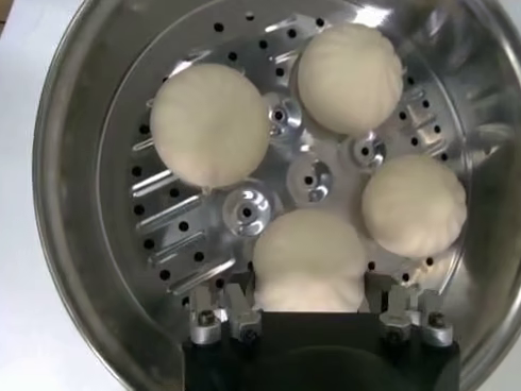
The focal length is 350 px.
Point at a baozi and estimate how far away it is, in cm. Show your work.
Location: (211, 124)
Edges: (190, 67), (229, 184)
Apparent span = sqrt((229 - 190)^2 + (184 - 67)^2) = 123 px
Real span: about 7.4 cm
Distance = focal length * real span / apparent span = 350 * 7.4 / 123 = 21.1 cm
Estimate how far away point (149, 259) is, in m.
0.228
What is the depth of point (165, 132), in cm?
20.2
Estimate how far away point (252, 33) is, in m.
0.253
